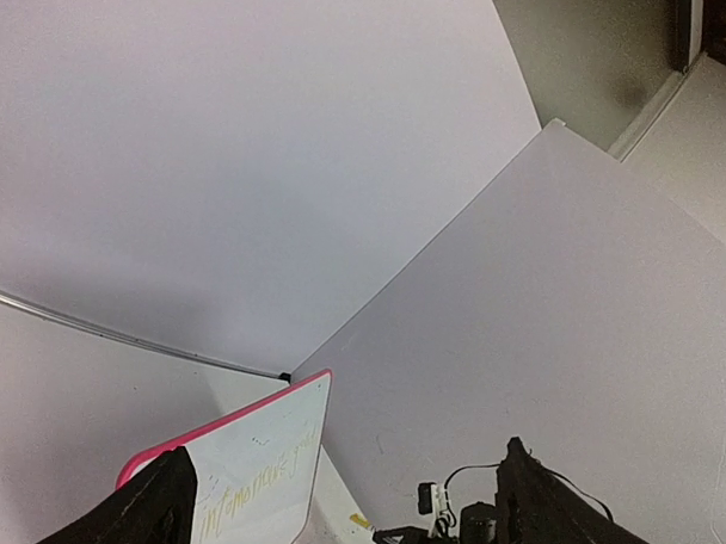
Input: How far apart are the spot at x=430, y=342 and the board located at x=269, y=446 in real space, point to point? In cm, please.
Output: Approximately 55.1 cm.
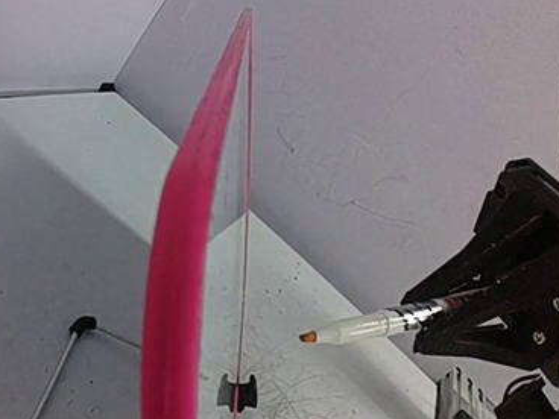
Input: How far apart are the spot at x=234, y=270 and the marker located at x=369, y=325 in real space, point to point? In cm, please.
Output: Approximately 45.4 cm.
